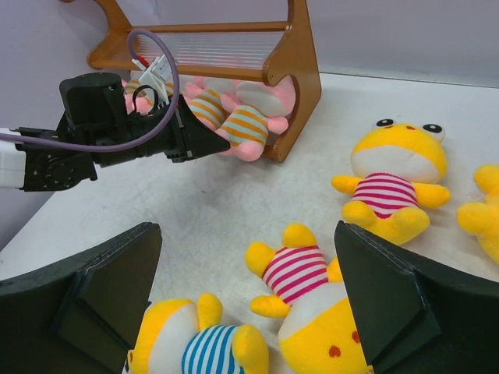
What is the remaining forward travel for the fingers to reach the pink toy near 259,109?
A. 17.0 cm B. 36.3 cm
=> B
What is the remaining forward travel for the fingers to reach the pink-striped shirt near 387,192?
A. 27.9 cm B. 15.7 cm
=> B
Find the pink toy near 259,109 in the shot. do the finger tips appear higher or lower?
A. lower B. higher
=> A
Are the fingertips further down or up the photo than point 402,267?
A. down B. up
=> B
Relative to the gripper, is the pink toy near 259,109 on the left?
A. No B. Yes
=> A
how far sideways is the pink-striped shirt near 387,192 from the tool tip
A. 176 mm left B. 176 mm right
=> B
